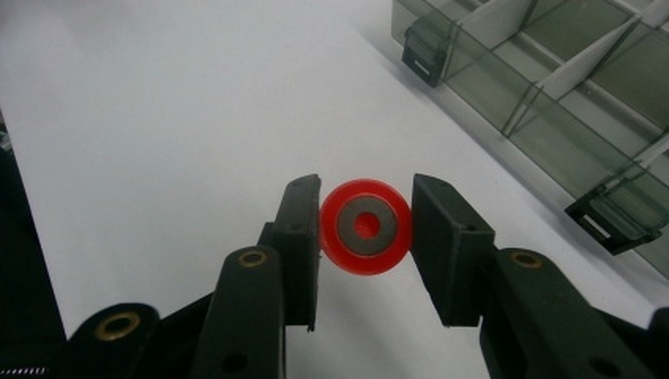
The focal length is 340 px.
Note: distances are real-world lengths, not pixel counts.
- point (216, 71)–point (270, 253) distance: 0.183 m
- estimated 3D distance, point (169, 57) to point (627, 163): 0.253 m
- point (38, 352) camera depth: 0.170 m
- larger camera distance point (270, 253) or point (216, 71): Point (216, 71)
- point (169, 57) distance to camera: 0.227 m
- depth margin point (93, 128) over point (445, 354): 0.064 m
- point (627, 163) range from camera: 0.127 m
